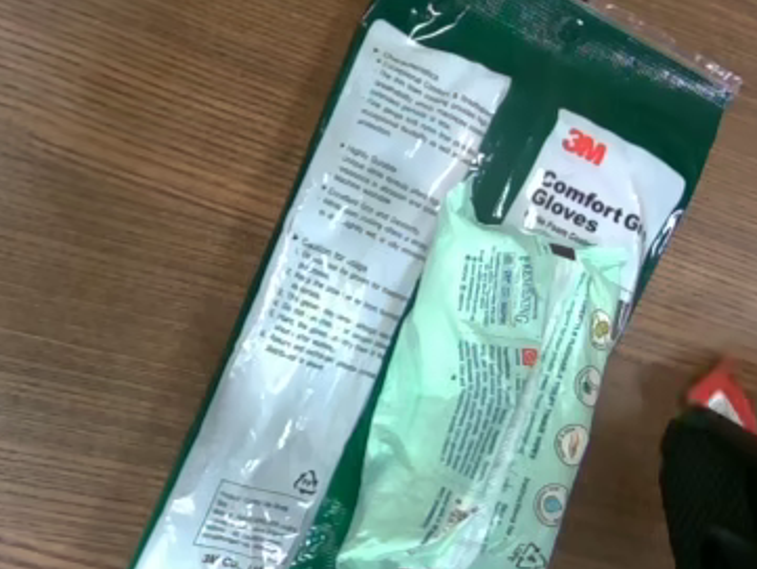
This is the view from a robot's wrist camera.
<question>How far must you still advance to be level with the green pack at (512, 91)?
(a) 30.7 cm
(b) 60.1 cm
(c) 15.6 cm
(d) 8.0 cm</question>
<answer>(c) 15.6 cm</answer>
<question>State whether the green pack at (512, 91) appears left or right of the gripper.
(a) left
(b) right</question>
<answer>(b) right</answer>
